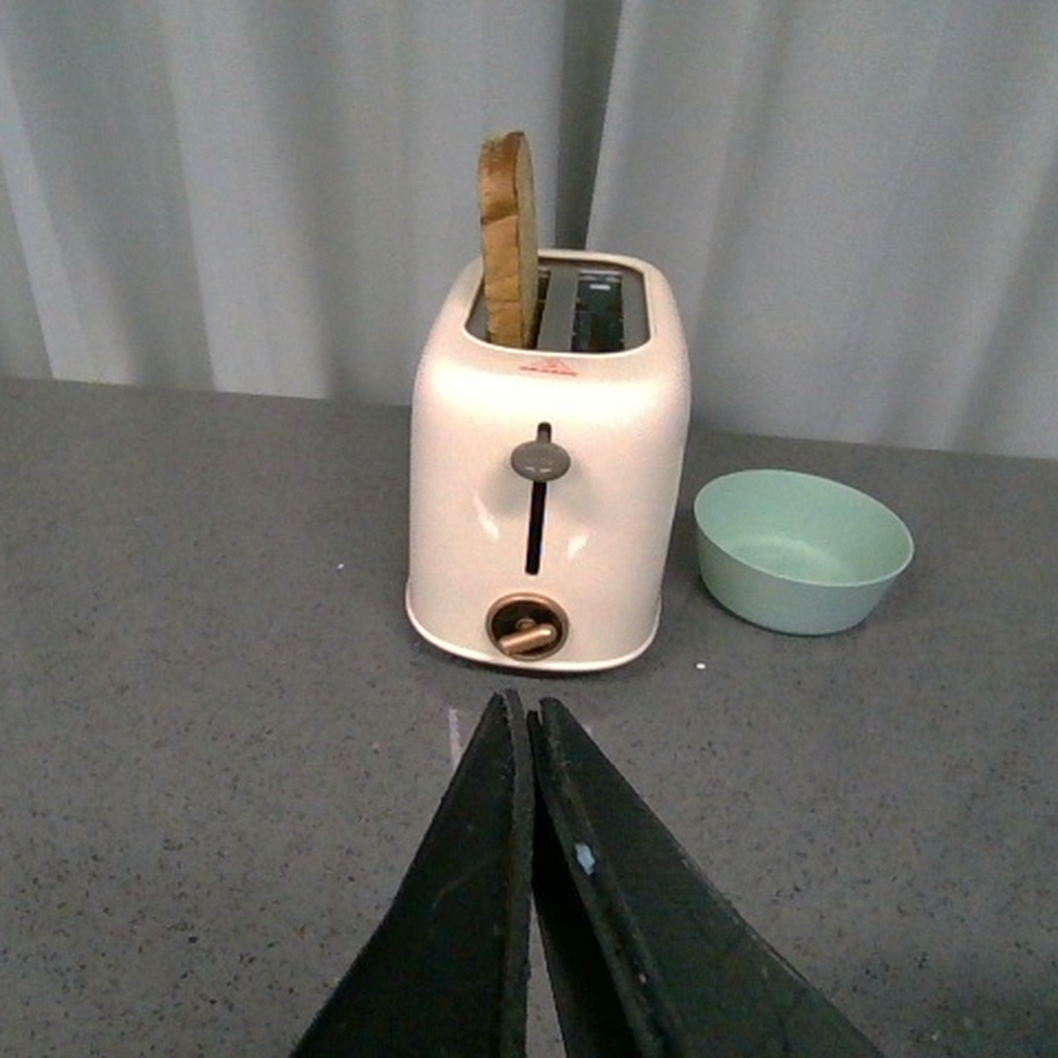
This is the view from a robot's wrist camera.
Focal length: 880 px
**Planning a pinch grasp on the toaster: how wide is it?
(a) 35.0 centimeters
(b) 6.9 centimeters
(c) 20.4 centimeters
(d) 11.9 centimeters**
(d) 11.9 centimeters

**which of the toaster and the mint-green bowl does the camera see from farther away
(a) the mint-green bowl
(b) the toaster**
(a) the mint-green bowl

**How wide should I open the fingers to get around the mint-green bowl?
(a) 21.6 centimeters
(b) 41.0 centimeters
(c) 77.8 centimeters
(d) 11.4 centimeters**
(d) 11.4 centimeters

